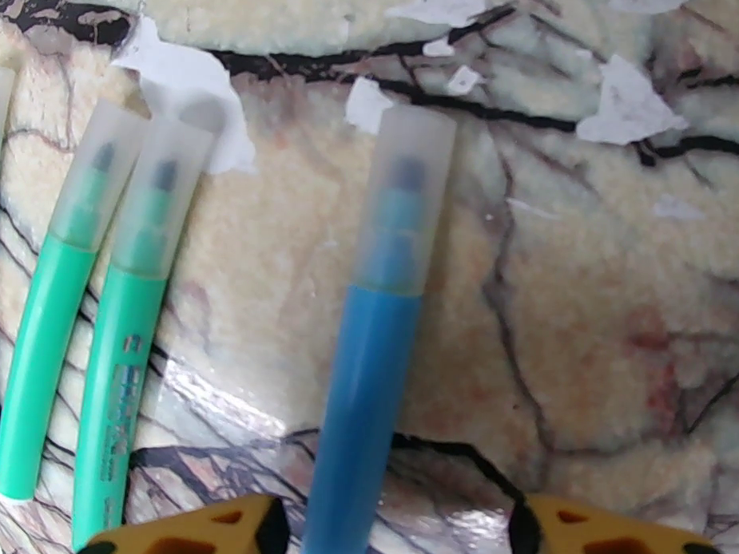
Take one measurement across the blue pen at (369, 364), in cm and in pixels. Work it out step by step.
Physical size ≈ 1.5 cm
Opposite edges: (333, 358), (406, 371)
Apparent size = √((406 − 333)² + (371 − 358)²) = 74 px
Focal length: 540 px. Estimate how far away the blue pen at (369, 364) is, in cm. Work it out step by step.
Depth = focal length × physical size / apparent size = 540 × 1.5 / 74 = 10.9 cm
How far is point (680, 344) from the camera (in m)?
0.106
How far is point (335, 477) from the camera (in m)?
0.102
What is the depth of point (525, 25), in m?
0.111
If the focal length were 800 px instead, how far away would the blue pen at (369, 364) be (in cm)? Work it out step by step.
Depth = focal length × physical size / apparent size = 800 × 1.5 / 74 = 16.2 cm
